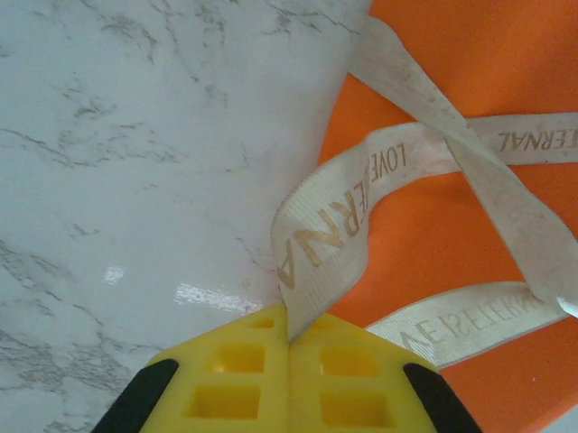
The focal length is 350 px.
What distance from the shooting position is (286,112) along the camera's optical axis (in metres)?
0.178

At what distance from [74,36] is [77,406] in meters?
0.209

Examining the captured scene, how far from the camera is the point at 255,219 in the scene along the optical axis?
0.192 meters

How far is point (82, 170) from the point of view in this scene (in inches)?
6.92

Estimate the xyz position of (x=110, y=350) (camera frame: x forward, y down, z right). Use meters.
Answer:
(0.206, 0.080, -0.104)

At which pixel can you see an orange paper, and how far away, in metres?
(452, 207), 0.195 metres

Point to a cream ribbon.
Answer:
[343,216]

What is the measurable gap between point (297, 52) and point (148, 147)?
8.7cm

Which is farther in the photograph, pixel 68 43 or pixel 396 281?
pixel 396 281

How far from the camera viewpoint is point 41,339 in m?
0.200

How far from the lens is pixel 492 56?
172 millimetres

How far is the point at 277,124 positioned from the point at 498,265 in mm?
150

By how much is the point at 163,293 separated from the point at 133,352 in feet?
0.144

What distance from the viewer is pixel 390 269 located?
204 mm

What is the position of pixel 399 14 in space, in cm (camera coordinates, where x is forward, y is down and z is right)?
(16.7, -9.5, 5.3)

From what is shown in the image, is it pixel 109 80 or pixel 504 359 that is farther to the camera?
pixel 504 359

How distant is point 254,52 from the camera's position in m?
0.168

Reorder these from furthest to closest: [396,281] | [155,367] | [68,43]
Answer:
[396,281], [68,43], [155,367]

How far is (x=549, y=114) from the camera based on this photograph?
0.182m
